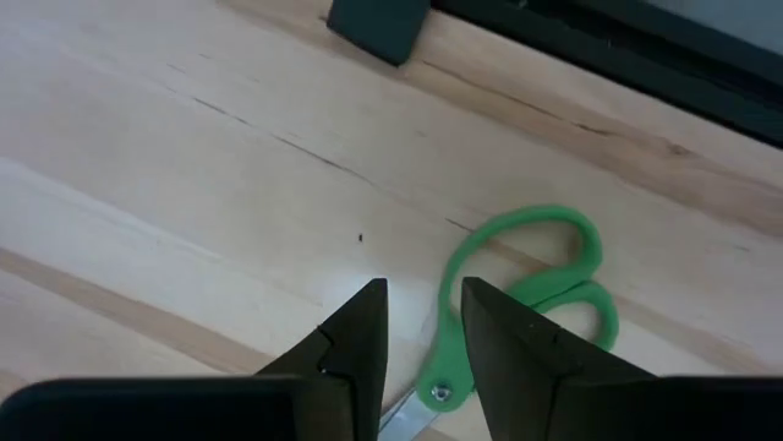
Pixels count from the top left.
Input: Please estimate how far the small green-handled scissors lies ahead of the gripper tips along its pointing axis.
Output: The small green-handled scissors is 1.4 cm ahead.
Input: How far left or right of the fingertips is the small green-handled scissors?
Output: Best guess: 4.2 cm right.
